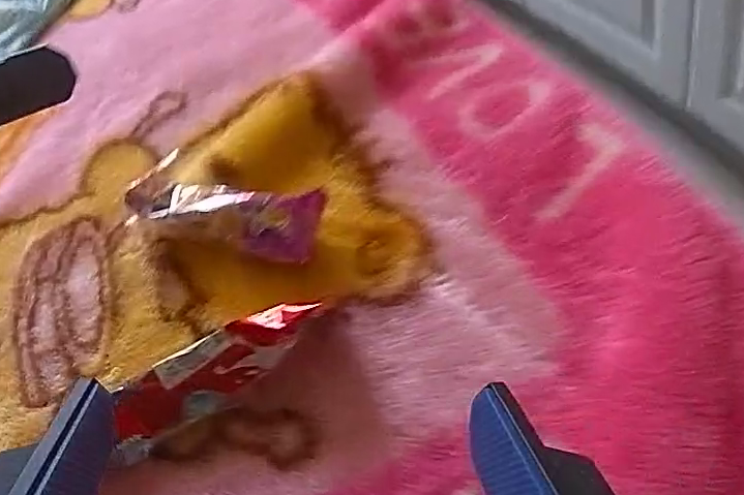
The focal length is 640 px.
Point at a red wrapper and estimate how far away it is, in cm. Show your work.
Location: (196, 382)
Opposite edges: (194, 343), (232, 401)
Apparent size = sqrt((232 - 194)**2 + (401 - 343)**2) = 69 px
Actual size ~ 2.3 cm
Depth = focal length * actual size / apparent size = 640 * 2.3 / 69 = 21.3 cm
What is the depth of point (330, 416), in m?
0.190
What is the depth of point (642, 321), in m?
0.166
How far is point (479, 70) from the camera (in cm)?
27.3
